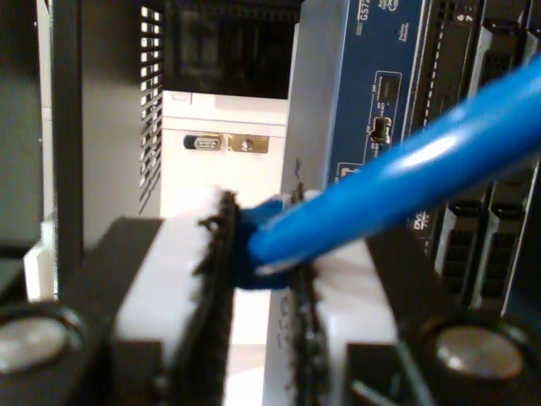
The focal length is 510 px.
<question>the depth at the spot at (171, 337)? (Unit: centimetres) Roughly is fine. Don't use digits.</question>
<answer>six centimetres</answer>
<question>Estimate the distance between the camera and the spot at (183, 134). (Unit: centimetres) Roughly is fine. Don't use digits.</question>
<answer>two hundred seventy-seven centimetres</answer>
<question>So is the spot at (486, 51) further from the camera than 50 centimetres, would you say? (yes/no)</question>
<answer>no</answer>
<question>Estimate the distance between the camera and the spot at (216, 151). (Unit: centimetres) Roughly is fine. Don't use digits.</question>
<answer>two hundred eighty-three centimetres</answer>
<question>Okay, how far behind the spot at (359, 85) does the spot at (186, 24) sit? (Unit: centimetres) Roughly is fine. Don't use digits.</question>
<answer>two hundred seventeen centimetres</answer>
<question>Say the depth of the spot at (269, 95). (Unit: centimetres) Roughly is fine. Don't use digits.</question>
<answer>two hundred sixty-six centimetres</answer>
